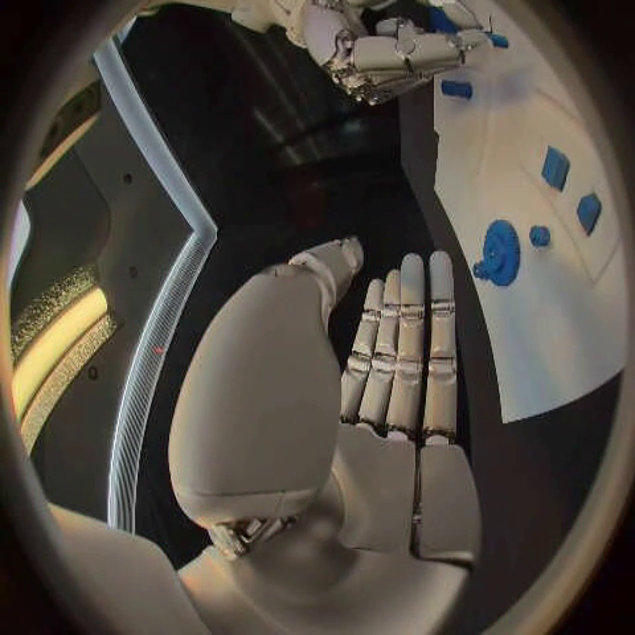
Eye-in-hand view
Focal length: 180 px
Operator: Where along the depth axis is point x=176, y=275, counting from the camera? Answer in a sentence.
Robot: That's 1.25 m.
Operator: Could you estimate how far point x=463, y=418 is from the camera? Tell me briefly.
Robot: Looks like 0.27 m.
Operator: How far does the camera sit from point x=176, y=312? Answer in a sentence.
Robot: It's 1.25 m away.
